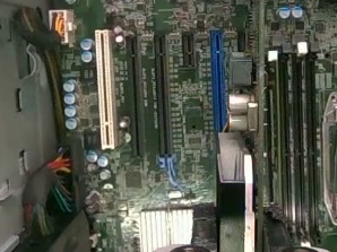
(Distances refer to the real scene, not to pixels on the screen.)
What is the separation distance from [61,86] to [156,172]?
95 mm

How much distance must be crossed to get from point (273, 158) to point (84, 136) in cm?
14.2

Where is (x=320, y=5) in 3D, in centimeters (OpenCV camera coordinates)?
(11.3, -8.9, 31.4)

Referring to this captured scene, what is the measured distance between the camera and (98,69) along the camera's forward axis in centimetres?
32.4

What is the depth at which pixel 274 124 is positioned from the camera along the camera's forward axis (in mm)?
330

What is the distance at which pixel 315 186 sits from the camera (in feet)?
1.10

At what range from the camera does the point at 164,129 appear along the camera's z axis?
1.105ft

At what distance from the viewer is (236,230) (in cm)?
13.0

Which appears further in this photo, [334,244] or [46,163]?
[334,244]

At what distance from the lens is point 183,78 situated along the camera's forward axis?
1.086 ft

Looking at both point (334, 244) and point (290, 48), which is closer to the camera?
point (290, 48)

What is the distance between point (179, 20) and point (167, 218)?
149 mm

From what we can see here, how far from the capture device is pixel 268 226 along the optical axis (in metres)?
0.14

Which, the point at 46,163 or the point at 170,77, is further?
the point at 170,77

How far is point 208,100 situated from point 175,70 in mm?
33

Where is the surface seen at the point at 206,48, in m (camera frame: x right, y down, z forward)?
(0.028, -0.058, 0.326)

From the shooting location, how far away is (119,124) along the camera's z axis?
0.34m
